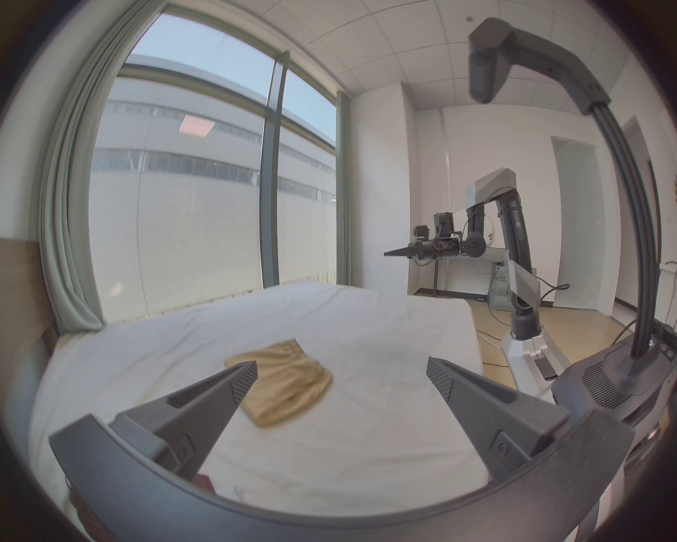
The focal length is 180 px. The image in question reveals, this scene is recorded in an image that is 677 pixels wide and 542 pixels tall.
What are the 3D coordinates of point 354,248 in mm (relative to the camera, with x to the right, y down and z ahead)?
(206, -280, 2267)

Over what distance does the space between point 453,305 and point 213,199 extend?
179.0 centimetres

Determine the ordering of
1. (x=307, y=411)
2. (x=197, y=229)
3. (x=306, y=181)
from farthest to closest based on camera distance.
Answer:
(x=306, y=181) > (x=197, y=229) > (x=307, y=411)

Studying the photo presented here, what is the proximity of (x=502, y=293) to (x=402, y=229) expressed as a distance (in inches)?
61.78

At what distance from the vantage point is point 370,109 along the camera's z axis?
191.2 centimetres

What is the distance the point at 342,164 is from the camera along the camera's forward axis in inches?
79.70

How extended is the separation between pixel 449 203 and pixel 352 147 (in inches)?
61.43

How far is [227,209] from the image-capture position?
1.25 m

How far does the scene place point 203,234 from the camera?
110.9cm

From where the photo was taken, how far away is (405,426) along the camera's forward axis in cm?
30.3

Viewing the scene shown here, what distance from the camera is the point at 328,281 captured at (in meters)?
2.28

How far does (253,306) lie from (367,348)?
72.7cm

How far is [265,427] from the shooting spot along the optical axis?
0.978 feet

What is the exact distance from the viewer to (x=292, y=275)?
1.81m

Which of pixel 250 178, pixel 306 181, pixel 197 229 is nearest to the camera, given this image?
pixel 197 229

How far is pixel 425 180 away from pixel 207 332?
9.764 ft

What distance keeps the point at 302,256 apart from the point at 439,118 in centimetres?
301.0

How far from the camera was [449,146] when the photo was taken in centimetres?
214.6

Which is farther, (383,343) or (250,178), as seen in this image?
(250,178)

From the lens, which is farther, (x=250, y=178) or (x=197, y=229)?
(x=250, y=178)

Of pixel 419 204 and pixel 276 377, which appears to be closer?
pixel 276 377

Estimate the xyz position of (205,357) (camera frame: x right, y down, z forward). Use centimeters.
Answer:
(-44.8, 29.3, 50.2)

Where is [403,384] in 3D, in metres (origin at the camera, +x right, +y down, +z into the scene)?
(0.176, 0.306, 0.432)
